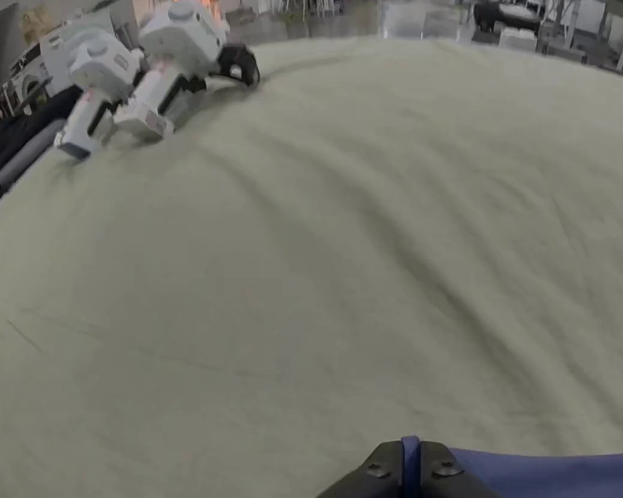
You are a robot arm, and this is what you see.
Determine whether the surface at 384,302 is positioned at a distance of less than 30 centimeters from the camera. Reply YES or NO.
YES

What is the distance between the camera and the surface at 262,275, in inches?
It's roughly 8.4 inches from the lens.

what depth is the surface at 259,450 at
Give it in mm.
The depth is 139 millimeters.

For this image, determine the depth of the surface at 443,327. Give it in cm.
It's about 16.2 centimeters away.

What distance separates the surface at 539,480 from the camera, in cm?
9.4 centimeters from the camera.

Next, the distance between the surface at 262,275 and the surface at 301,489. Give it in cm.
Approximately 12.6 centimeters.

